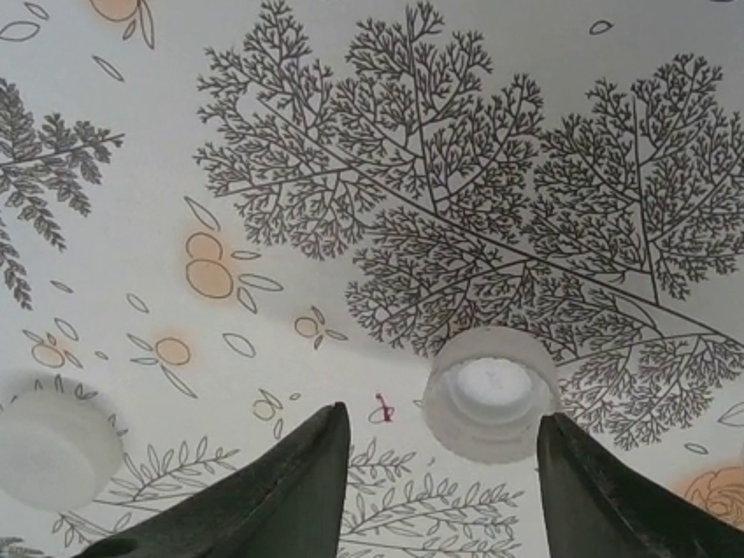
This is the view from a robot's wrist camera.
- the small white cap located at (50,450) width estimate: 3 cm
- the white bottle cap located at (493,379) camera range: 16 cm
